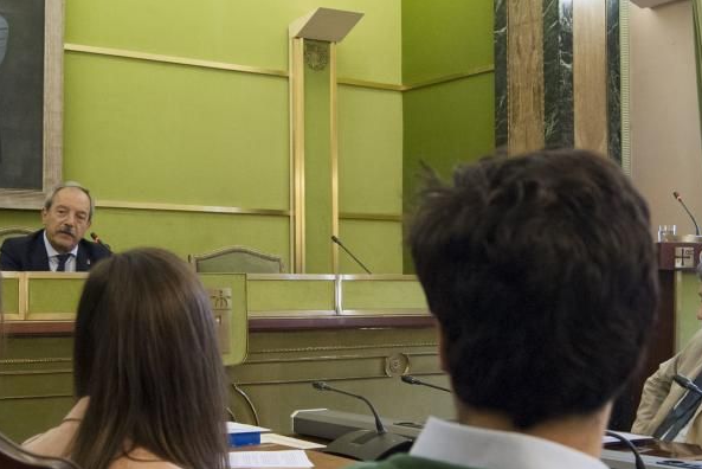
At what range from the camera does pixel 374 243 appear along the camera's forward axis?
25.8ft

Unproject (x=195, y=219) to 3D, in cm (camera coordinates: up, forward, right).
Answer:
(10, 702, -103)

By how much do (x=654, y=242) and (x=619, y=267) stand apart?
6 centimetres

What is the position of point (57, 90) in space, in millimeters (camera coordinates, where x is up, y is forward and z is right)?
(884, 6418, -1800)

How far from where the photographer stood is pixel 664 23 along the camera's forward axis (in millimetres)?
6677

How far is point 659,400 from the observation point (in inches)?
146

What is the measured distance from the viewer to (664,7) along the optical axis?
263 inches

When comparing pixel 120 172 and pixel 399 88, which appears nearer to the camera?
pixel 120 172

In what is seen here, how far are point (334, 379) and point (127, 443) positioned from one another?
121 inches

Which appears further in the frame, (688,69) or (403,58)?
(403,58)

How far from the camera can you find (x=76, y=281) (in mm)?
3759

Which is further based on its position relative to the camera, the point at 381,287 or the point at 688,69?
the point at 688,69

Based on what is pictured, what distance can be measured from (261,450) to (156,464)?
0.97 m

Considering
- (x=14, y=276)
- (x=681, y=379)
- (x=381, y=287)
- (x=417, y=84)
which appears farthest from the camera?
(x=417, y=84)

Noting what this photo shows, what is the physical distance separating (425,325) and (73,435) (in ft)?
11.1

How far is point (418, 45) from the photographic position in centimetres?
786

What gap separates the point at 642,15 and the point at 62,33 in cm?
361

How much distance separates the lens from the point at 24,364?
11.7 ft

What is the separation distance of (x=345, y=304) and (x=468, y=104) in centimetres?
314

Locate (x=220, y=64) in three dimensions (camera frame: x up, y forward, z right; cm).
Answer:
(115, 715, -88)

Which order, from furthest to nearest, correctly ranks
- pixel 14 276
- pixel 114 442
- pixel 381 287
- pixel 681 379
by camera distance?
pixel 381 287 → pixel 14 276 → pixel 681 379 → pixel 114 442

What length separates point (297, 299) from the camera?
444 cm

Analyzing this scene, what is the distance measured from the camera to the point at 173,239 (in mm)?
6922
